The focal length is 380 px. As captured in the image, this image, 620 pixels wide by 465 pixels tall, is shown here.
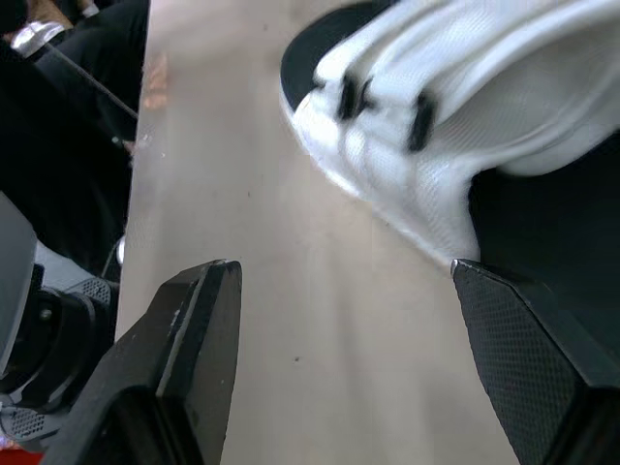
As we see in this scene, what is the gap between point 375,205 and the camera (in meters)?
0.14

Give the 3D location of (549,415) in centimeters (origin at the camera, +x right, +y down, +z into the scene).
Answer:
(4.1, 3.2, 6.4)

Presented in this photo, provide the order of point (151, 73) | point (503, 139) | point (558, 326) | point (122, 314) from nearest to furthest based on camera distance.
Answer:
point (558, 326), point (503, 139), point (122, 314), point (151, 73)

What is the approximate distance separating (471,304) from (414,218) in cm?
3.0

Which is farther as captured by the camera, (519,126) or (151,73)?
(151,73)

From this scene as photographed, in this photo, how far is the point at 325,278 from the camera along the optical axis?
0.15 meters

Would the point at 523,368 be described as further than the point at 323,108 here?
No

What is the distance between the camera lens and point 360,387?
0.13 metres

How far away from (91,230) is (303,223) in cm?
85.0

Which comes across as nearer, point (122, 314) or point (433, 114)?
point (433, 114)

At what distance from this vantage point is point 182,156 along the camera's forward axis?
23.3cm

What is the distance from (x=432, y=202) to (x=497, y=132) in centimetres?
2.5

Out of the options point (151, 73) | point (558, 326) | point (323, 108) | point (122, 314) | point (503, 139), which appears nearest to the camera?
point (558, 326)

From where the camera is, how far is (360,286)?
0.15 metres

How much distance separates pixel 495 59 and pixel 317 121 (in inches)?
2.50

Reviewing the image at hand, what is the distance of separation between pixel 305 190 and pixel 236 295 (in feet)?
0.30

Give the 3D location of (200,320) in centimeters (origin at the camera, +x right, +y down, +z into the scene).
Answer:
(-1.9, 1.6, 6.6)

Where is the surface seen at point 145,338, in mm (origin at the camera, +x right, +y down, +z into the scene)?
(-26, 18, 61)

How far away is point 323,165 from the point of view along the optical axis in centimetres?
16.2

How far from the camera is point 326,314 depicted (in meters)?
0.15

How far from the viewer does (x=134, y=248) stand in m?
0.22

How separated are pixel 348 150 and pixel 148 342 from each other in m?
0.09

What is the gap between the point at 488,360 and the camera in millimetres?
84
